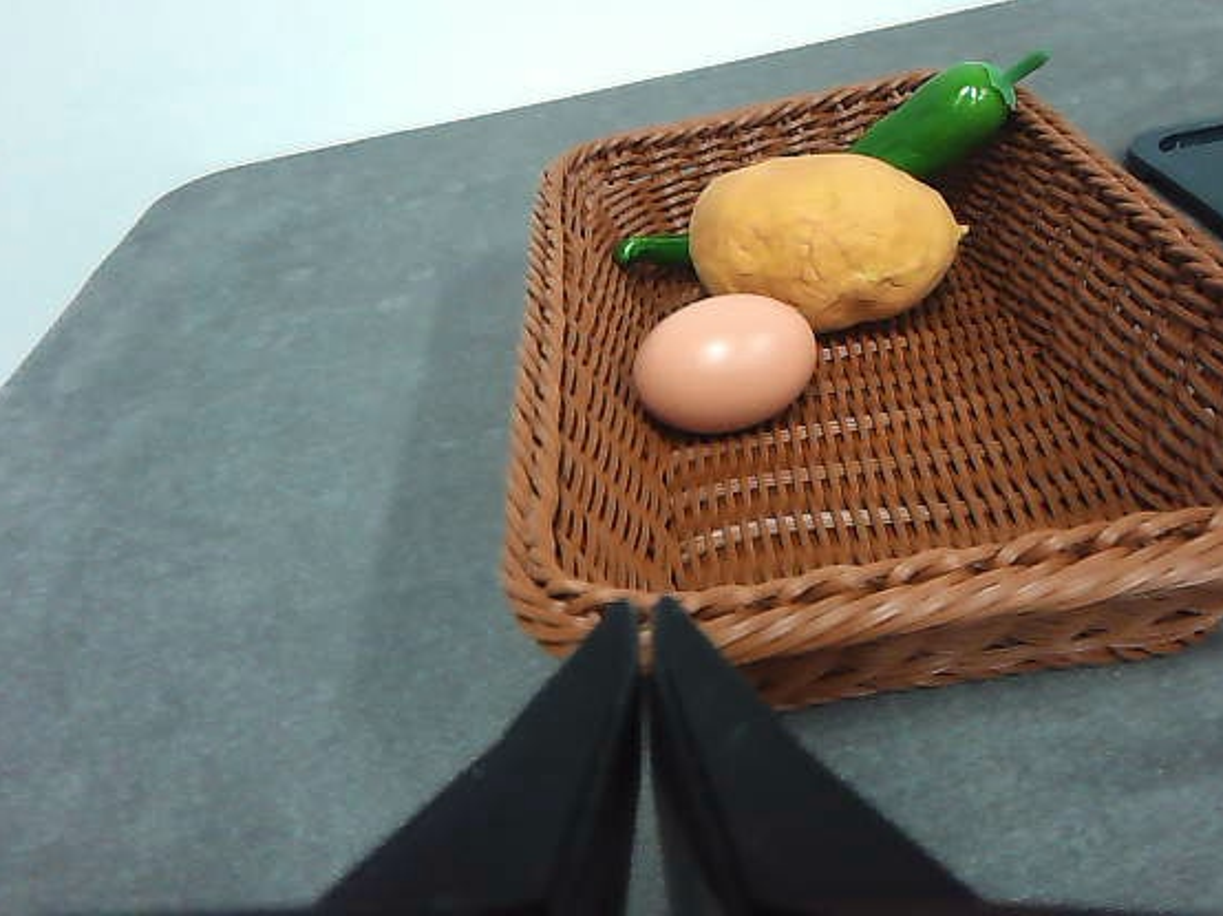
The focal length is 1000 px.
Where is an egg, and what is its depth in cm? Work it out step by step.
Location: (725, 363)
Edge pixels: (637, 392), (813, 333)
Size in the image = √((813 − 637)² + (392 − 333)²) = 186 px
Real size ≈ 5.9 cm
Distance = focal length × real size ÷ size in the image = 1000 × 5.9 ÷ 186 = 31.7 cm
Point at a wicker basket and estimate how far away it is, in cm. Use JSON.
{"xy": [1049, 469], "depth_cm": 29.1}
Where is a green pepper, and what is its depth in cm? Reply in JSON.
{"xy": [950, 115], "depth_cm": 37.5}
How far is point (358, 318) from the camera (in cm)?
47.2
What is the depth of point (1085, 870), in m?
0.204
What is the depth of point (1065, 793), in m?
0.219
